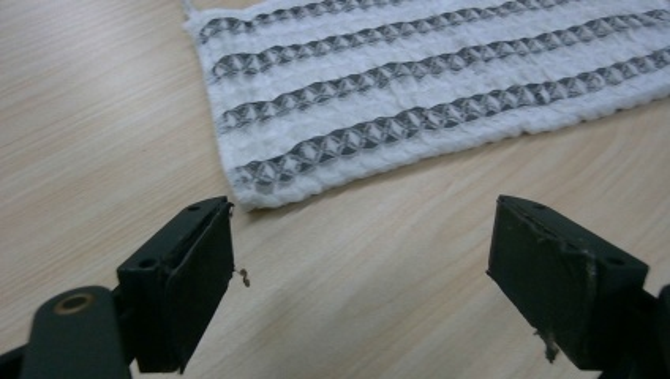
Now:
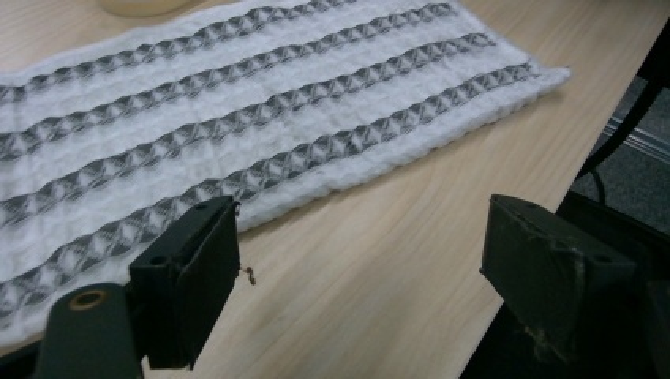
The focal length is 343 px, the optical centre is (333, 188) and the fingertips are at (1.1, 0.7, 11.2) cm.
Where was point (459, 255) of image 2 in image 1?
[647, 204]
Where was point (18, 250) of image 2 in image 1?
[267, 140]
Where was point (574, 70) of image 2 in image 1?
out of view
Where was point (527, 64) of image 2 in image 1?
out of view
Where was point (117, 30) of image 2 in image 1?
out of view
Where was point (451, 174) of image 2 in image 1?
[635, 135]
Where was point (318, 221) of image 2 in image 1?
[508, 157]
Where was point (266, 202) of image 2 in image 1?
[469, 131]
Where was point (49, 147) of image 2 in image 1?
[278, 68]
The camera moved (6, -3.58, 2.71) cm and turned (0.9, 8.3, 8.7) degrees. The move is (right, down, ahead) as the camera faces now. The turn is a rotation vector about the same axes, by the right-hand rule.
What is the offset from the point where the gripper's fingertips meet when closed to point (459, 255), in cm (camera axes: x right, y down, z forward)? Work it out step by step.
Same point in image 1: (647, 204)
Lens distortion: small
Corrected for the turn = (647, 204) rotated by (-0.9, -8.3, -8.7) degrees = (565, 168)
Shift in x = 565 - 459 = 106 px
Pixels from centre = 565 - 333 = 232 px
Depth = (focal length × move right - pixels from centre × move ahead) / shift = (343 × 6 - 232 × 2.71) / 106 = (2058 - 628.72) / 106 = 1429.28 / 106 = 13.5 cm
Right of the camera = (x - centre x) × depth / focal length = (459 - 333) × 13.5 / 343 = 5.0 cm
Down from the camera = (y - centre y) × depth / focal length = (255 - 188) × 13.5 / 343 = 2.6 cm
From the fingertips = (right, down, depth) - fingertips = (5.0, 2.6, 13.5) - (1.1, 0.7, 11.2) = (3.9, 1.9, 2.3) cm
Between the fingers? no
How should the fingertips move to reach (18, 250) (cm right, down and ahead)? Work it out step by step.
Same point in image 1: (267, 140)
Lens distortion: small
Corrected for the turn = (267, 140) rotated by (-0.9, -8.3, -8.7) degrees = (207, 158)
Shift in x = 207 - 18 = 189 px
Pixels from centre = 207 - 333 = -126 px
Depth = (focal length × move right - pixels from centre × move ahead) / shift = (343 × 6 - (-126) × 2.71) / 189 = (2058 - (-341.46)) / 189 = 2399.46 / 189 = 12.7 cm
Right of the camera = (x - centre x) × depth / focal length = (18 - 333) × 12.7 / 343 = -11.7 cm
Down from the camera = (y - centre y) × depth / focal length = (250 - 188) × 12.7 / 343 = 2.3 cm
From the fingertips = (right, down, depth) - fingertips = (-11.7, 2.3, 12.7) - (1.1, 0.7, 11.2) = (-12.8, 1.6, 1.5) cm
Between the fingers? no
